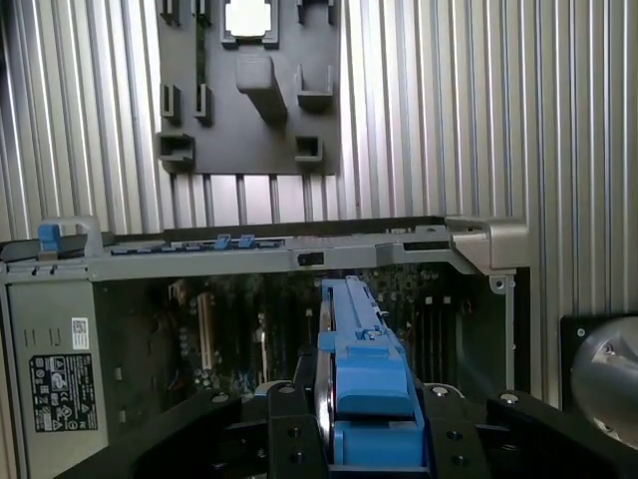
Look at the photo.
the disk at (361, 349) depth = 12.0 centimeters
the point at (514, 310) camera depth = 32.0 centimeters
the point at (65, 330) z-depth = 30.8 centimeters
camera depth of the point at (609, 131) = 46.0 centimeters
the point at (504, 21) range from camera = 45.5 centimeters
